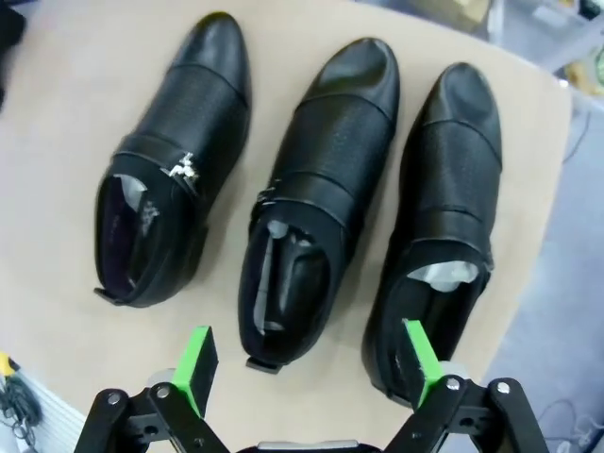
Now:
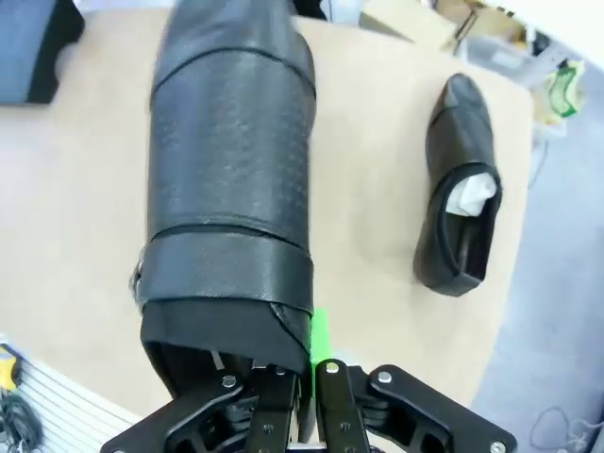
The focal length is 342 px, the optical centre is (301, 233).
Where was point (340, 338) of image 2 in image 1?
[276, 393]
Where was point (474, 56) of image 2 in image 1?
[512, 9]
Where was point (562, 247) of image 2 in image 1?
[594, 233]
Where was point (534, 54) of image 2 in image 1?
[581, 13]
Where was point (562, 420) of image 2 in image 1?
[570, 413]
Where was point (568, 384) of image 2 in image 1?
[581, 378]
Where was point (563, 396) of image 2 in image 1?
[575, 390]
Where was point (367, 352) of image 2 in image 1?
[307, 411]
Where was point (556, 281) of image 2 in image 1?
[584, 269]
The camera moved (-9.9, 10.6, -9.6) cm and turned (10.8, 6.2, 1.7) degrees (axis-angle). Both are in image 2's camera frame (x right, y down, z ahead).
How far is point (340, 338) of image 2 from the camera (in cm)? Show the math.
Same point in image 1: (276, 393)
Lens distortion: too large to triangulate
Depth by eye ~ 38.7 cm
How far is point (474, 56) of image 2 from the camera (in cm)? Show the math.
Same point in image 1: (512, 9)
Lens distortion: too large to triangulate
Depth by eye ~ 127.8 cm
